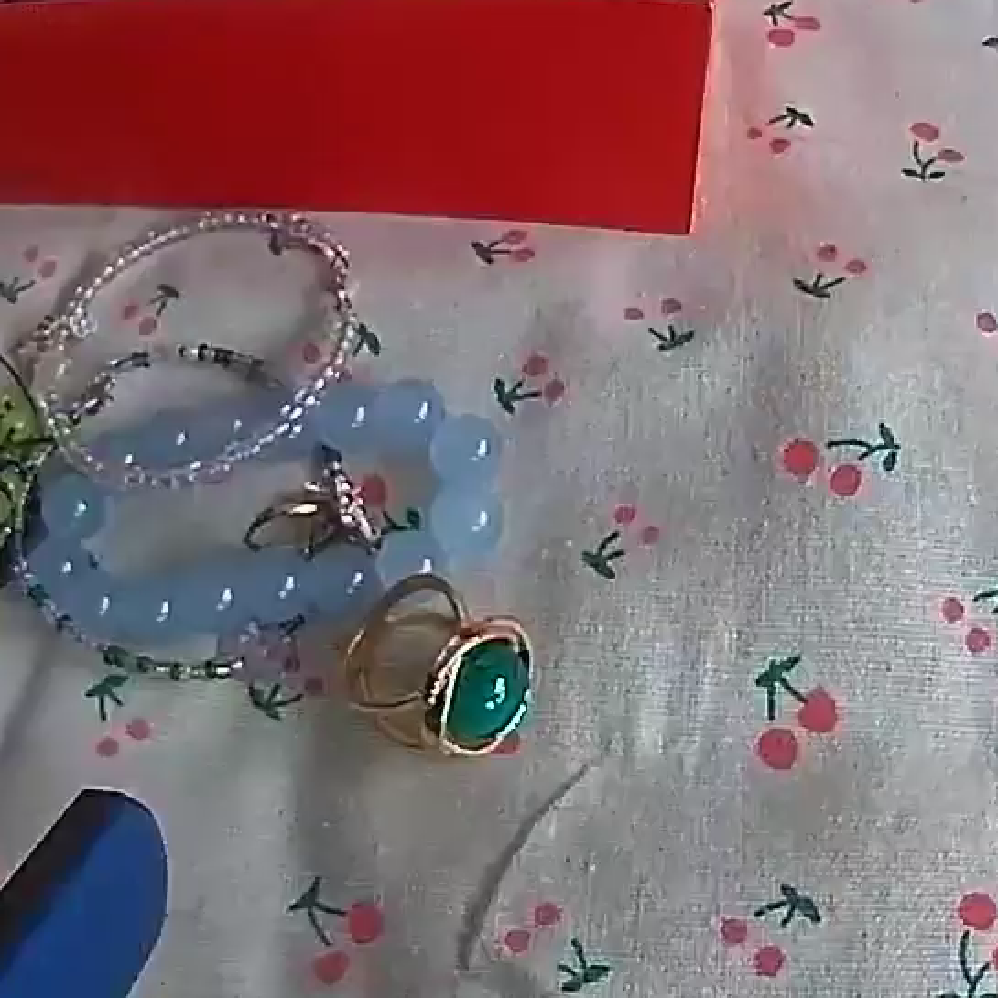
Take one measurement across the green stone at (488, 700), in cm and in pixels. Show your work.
Actual size ~ 1.7 cm
Endpoints: (471, 752), (508, 641)
Apparent size = sqrt((508 - 471)**2 + (752 - 641)**2) = 117 px
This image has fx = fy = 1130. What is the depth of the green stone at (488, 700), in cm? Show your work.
Depth = focal length * actual size / apparent size = 1130 * 1.7 / 117 = 16.4 cm
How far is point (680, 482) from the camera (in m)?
0.183
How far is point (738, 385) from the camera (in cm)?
18.9
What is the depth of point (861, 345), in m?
0.191
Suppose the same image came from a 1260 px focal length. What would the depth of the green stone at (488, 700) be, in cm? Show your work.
Depth = focal length * actual size / apparent size = 1260 * 1.7 / 117 = 18.3 cm
